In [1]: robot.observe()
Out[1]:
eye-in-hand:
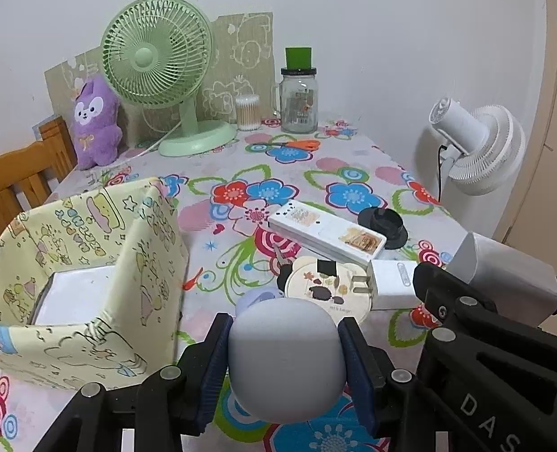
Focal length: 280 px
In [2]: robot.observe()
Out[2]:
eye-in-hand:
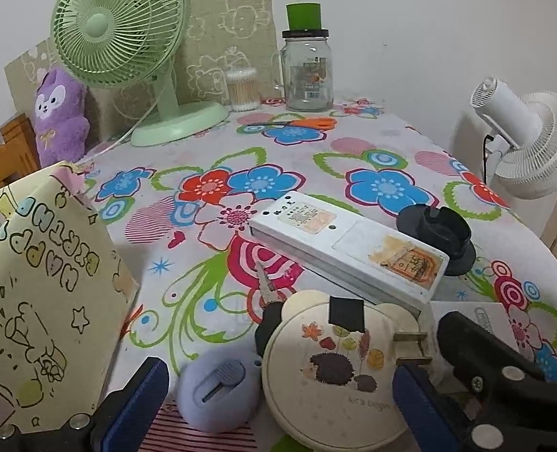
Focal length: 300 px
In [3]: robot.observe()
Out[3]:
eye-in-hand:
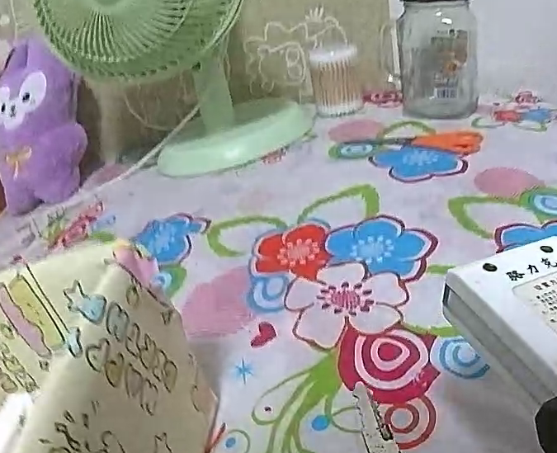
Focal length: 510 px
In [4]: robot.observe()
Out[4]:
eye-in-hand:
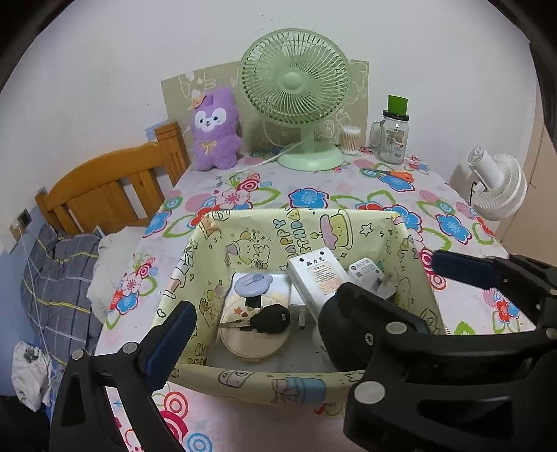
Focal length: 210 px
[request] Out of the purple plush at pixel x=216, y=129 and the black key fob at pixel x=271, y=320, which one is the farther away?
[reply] the purple plush
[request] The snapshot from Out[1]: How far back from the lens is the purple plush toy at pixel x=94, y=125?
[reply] ~499 mm
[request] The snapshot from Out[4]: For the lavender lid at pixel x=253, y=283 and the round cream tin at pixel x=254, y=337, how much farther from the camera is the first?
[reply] ~42 mm
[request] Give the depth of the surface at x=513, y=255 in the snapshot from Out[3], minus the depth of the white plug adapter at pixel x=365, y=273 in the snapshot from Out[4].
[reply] -45 mm
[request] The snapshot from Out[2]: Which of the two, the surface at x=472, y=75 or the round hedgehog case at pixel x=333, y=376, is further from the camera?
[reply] the surface at x=472, y=75
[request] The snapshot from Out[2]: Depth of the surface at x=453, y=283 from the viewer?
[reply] ~160 mm
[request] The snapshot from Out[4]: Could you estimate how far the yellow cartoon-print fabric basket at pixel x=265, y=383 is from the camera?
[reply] ~96 mm
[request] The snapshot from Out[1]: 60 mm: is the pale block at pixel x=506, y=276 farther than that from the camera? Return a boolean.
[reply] true
